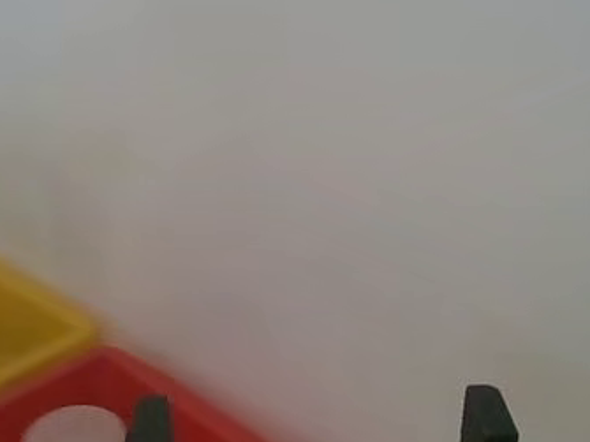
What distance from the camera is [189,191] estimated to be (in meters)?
0.388

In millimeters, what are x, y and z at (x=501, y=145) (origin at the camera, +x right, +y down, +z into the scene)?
(82, -30, 277)

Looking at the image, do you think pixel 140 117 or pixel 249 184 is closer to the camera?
pixel 249 184

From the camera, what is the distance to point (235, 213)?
1.226 ft

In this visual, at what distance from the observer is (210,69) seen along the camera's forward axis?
35.1cm

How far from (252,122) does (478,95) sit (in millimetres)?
117

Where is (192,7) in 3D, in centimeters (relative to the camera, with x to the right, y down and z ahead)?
(-5.0, -10.4, 34.4)

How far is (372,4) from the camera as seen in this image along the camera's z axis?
0.289 m

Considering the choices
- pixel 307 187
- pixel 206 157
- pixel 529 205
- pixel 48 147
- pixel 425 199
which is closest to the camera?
pixel 529 205

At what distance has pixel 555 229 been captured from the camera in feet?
0.903

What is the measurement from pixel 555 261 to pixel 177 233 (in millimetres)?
216

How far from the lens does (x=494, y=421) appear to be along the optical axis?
160mm

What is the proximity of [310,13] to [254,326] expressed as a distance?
0.177 meters

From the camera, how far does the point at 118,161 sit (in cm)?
41.3

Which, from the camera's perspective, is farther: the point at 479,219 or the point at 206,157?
the point at 206,157

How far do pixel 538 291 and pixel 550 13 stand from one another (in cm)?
11.1

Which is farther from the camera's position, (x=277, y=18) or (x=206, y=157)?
(x=206, y=157)

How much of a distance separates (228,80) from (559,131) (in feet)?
0.529

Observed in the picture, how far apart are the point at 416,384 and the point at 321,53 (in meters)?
0.166

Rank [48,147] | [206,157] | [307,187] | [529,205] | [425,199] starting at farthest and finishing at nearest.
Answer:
[48,147] > [206,157] > [307,187] > [425,199] > [529,205]

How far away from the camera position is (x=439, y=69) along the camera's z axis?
0.281 metres

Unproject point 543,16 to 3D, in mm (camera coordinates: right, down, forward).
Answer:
(89, -73, 252)

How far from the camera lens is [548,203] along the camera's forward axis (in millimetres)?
274
